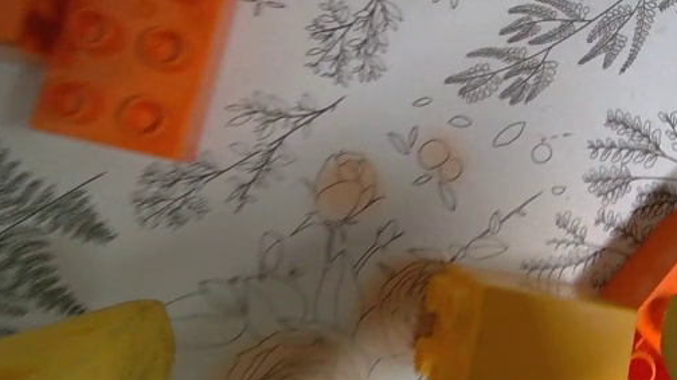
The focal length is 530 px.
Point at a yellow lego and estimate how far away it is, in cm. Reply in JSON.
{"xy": [523, 363], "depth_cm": 11.3}
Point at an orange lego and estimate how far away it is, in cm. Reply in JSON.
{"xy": [130, 69], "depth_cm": 11.4}
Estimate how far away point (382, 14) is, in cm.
14.7
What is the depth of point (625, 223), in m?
0.155
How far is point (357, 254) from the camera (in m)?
0.140
